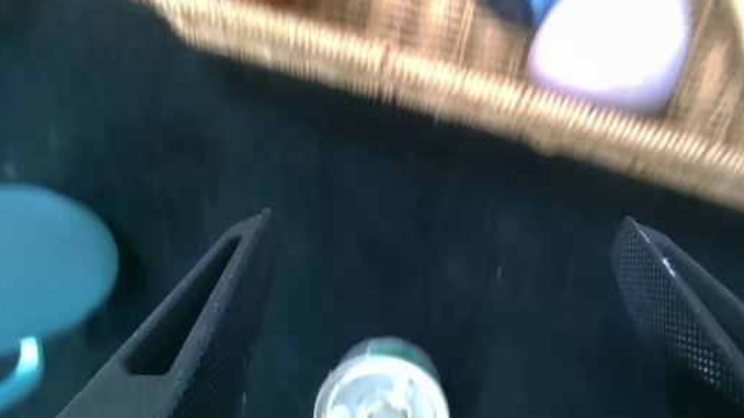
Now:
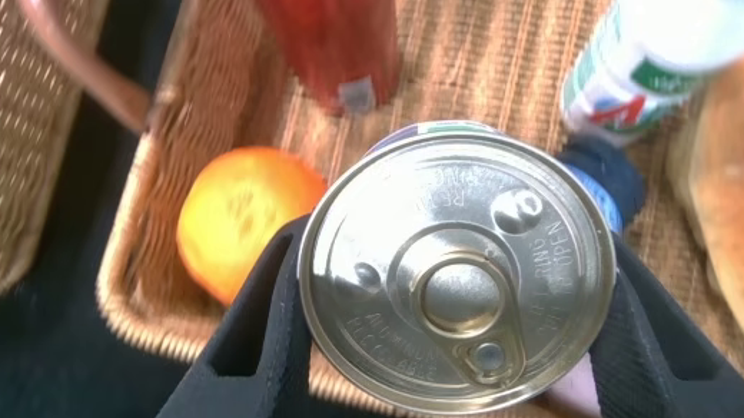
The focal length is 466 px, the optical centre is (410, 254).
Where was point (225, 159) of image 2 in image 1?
out of view
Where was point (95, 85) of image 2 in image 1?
out of view
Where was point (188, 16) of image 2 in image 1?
out of view
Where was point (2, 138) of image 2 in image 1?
out of view
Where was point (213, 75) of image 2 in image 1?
out of view
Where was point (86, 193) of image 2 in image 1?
out of view
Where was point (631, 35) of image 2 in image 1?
out of view
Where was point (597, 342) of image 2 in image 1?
on the gripper
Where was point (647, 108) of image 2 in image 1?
out of view
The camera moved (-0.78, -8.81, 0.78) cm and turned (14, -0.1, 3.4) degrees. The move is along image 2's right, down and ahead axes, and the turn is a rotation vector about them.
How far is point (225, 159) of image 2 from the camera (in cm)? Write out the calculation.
Match in image 1: out of view, so can't triangulate
Depth ~ 19.4 cm
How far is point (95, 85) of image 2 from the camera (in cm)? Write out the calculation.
Match in image 1: out of view, so can't triangulate
Depth ~ 17.4 cm
